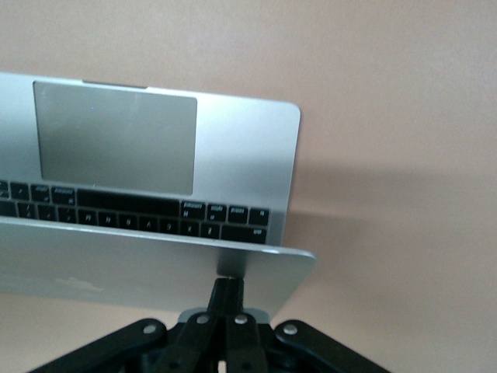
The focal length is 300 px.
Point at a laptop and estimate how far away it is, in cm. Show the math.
Pixel: (172, 176)
Edges: (144, 304), (165, 89)
Size in the image = sqrt((165 - 144)^2 + (304 - 89)^2) = 216 px
Real size ≈ 17.6 cm
Distance from the camera = focal length * real size / size in the image = 300 * 17.6 / 216 = 24.4 cm
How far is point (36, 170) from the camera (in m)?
0.266
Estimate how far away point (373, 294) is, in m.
0.299
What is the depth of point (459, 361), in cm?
31.8
